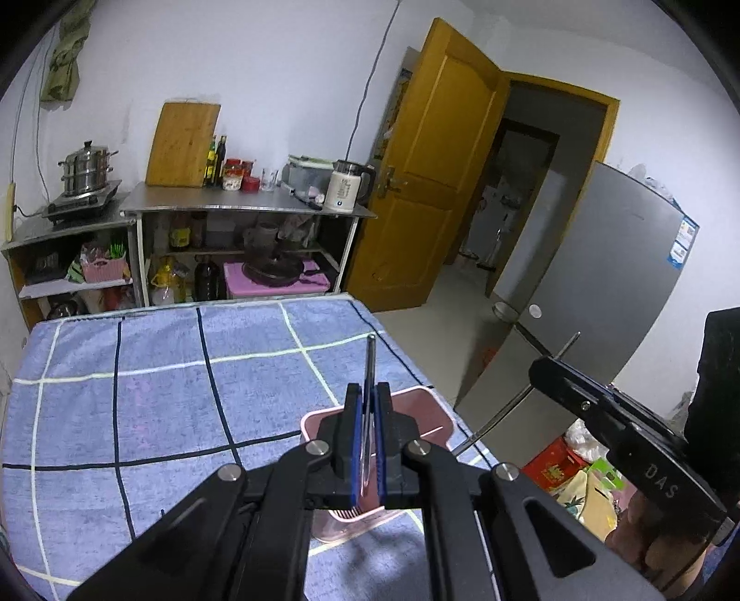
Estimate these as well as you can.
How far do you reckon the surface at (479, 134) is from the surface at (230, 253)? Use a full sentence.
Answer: The distance from the surface at (479, 134) to the surface at (230, 253) is 168.3 centimetres.
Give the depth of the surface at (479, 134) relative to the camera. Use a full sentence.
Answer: The surface at (479, 134) appears at a camera distance of 146.0 centimetres.
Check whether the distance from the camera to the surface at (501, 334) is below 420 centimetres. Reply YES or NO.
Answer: YES
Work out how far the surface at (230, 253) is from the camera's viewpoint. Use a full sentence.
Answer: The surface at (230, 253) appears at a camera distance of 133.3 centimetres.
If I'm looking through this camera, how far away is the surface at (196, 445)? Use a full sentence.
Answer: The surface at (196, 445) appears at a camera distance of 28.1 centimetres.
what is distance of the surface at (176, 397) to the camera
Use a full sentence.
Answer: Seen from the camera, the surface at (176, 397) lies at a depth of 32.3 centimetres.
